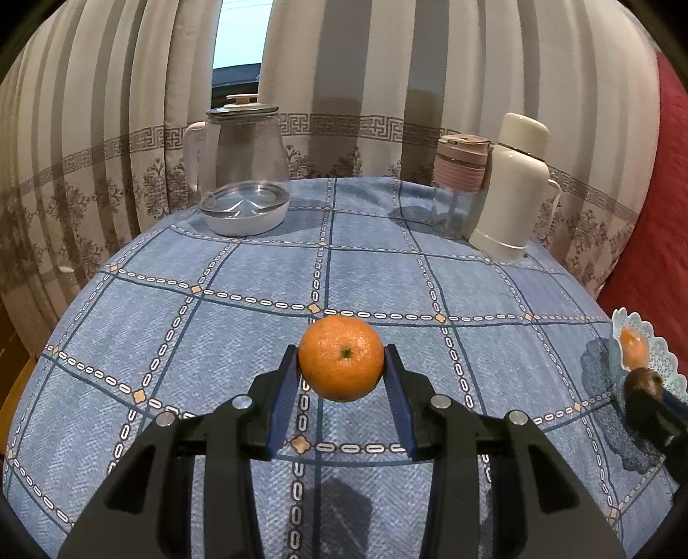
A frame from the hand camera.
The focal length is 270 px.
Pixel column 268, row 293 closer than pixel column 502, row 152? yep
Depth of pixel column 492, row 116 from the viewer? approx. 42.6 centimeters
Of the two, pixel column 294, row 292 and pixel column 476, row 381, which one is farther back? pixel column 294, row 292
